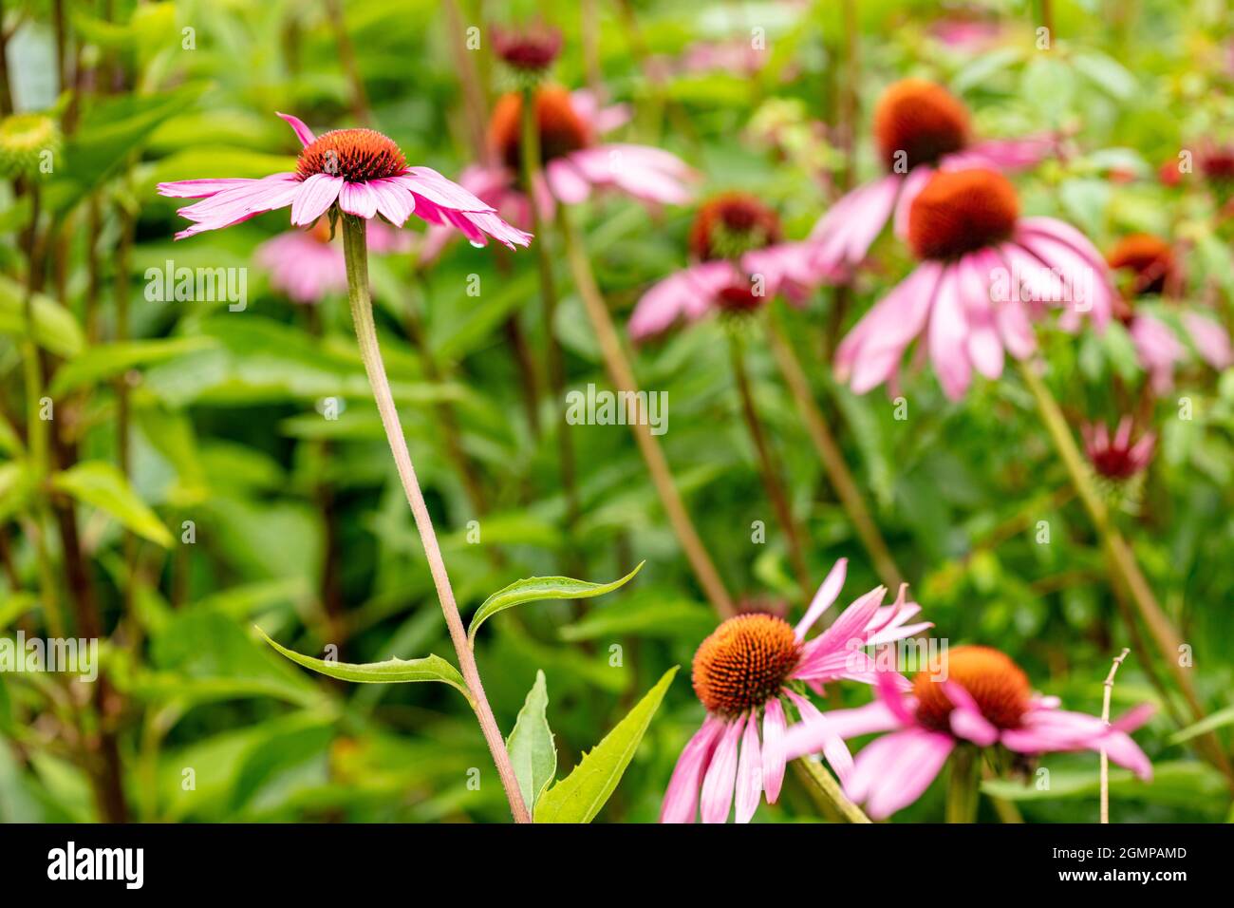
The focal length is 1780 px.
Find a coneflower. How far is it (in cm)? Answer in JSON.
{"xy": [350, 202], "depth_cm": 45.8}
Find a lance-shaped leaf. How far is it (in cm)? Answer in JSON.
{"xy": [381, 670], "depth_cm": 43.7}
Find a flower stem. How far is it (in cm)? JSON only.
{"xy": [416, 497], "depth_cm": 45.9}
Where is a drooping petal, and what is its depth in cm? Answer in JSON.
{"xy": [749, 773], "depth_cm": 49.5}
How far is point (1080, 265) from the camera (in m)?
0.717
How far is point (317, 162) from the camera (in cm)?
48.3
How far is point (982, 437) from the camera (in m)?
0.740
